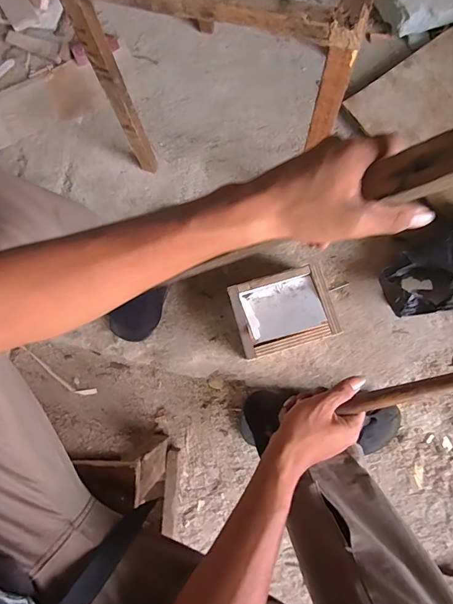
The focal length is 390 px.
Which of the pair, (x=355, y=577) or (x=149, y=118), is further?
(x=149, y=118)

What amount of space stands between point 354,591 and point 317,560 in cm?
4.9

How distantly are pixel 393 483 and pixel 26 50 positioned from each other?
1.17m

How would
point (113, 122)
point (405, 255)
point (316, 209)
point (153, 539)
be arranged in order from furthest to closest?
point (113, 122) → point (405, 255) → point (153, 539) → point (316, 209)

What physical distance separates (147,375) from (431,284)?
54.7 cm

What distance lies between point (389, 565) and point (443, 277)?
45.5cm

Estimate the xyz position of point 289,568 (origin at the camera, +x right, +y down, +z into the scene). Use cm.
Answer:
(10.8, 44.2, 68.9)

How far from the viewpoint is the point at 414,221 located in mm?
280

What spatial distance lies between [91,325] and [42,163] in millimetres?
363

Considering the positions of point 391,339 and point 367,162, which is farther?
point 391,339

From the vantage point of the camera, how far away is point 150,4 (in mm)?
383

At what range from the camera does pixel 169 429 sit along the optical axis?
2.416ft

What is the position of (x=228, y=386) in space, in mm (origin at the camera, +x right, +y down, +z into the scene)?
(5, 152, 735)

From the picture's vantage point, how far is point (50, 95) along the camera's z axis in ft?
2.68

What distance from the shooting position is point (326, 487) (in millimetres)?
529

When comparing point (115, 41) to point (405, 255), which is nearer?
point (405, 255)

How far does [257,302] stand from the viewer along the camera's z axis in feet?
2.12

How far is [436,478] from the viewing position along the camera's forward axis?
27.62 inches

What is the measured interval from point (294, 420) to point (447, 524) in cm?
46.4

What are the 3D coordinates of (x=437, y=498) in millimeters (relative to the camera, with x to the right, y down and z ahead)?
(365, 336, 692)

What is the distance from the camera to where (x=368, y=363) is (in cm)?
69.8

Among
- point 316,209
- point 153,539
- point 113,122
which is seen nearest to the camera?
point 316,209

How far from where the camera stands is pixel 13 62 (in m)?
0.85
